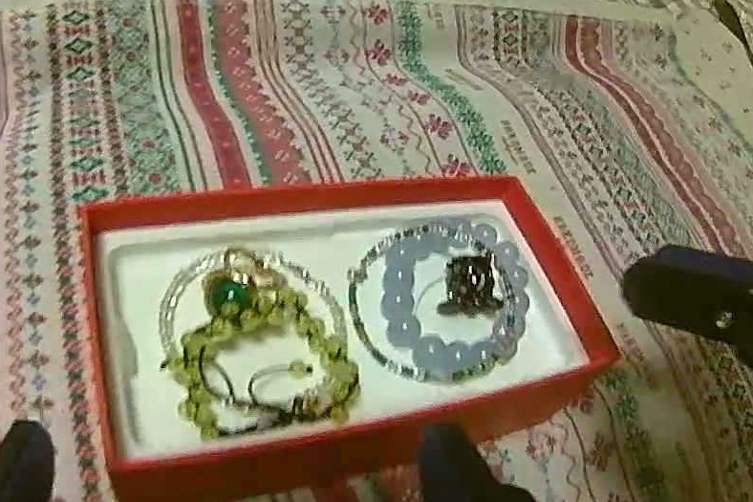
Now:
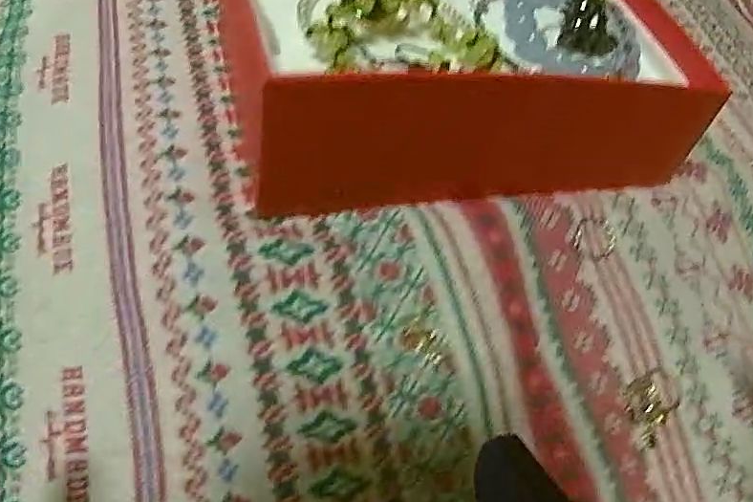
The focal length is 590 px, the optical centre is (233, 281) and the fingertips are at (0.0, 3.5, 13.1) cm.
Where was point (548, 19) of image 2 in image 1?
[433, 274]
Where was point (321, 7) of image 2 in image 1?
[180, 324]
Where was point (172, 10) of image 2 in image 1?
[49, 259]
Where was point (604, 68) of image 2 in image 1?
[481, 345]
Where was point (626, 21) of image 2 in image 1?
[518, 265]
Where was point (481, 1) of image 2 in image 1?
[359, 268]
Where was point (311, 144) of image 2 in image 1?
[164, 489]
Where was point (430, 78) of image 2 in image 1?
[280, 446]
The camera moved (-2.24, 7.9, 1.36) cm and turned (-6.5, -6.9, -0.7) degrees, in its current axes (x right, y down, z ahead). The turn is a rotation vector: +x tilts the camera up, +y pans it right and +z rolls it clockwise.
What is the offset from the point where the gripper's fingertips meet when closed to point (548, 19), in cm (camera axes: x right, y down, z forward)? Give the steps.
Match in image 1: (433, 274)
Lens distortion: too large to triangulate
Estimated depth ≈ 18.8 cm
Right of the camera ≈ 12.2 cm
Down from the camera ≈ -10.1 cm
From the fingertips = (right, down, depth) − fingertips = (12.2, -10.1, 18.8) − (0.0, 3.5, 13.1) = (12.2, -13.6, 5.7) cm
Would closing now pinch that exact spot? no
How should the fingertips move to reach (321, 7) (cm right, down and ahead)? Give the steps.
Match in image 1: (180, 324)
Lens distortion: too large to triangulate
Estimated depth ≈ 18.6 cm
Right of the camera ≈ 3.0 cm
Down from the camera ≈ -9.4 cm
From the fingertips = (right, down, depth) − fingertips = (3.0, -9.4, 18.6) − (0.0, 3.5, 13.1) = (3.0, -12.9, 5.5) cm
Would closing now pinch that exact spot? no
